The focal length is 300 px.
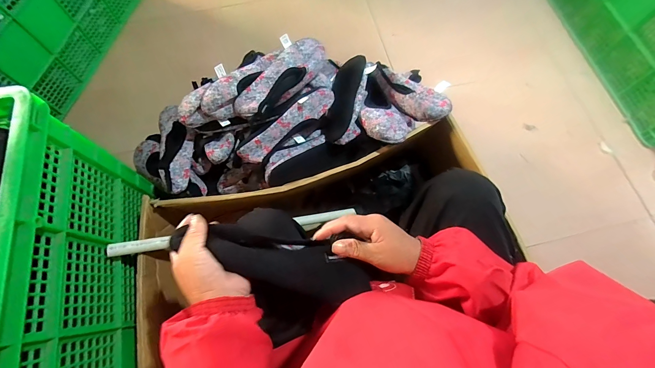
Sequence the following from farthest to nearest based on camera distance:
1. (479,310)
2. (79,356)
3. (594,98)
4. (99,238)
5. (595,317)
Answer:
(594,98) → (99,238) → (79,356) → (479,310) → (595,317)

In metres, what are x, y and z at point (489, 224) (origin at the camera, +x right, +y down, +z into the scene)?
(0.249, 0.062, 0.466)

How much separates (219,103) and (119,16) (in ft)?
3.02

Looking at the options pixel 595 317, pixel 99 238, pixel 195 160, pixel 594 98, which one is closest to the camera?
pixel 595 317

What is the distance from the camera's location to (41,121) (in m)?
0.48

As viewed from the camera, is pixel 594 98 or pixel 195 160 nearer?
pixel 195 160

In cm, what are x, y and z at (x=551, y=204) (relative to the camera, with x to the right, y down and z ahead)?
(83.2, 7.7, 112.3)

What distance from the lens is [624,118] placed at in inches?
39.86

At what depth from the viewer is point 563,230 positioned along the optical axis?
1.09 metres

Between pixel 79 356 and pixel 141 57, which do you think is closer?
pixel 79 356

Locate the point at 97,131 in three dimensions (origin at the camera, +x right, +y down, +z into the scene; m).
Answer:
(-0.838, -0.190, 1.102)

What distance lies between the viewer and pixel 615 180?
100.6 centimetres

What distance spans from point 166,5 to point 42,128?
1124 mm

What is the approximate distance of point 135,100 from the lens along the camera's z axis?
1.22m

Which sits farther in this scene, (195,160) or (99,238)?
(195,160)

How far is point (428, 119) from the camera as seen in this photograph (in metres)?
0.71

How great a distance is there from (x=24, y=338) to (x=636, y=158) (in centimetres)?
154.9

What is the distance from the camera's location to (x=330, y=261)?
37.5 cm

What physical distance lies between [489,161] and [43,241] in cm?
137.6

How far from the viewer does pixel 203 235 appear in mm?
372

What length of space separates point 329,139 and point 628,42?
1.13m

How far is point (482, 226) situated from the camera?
468mm

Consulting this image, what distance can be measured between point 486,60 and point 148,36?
1.42 m
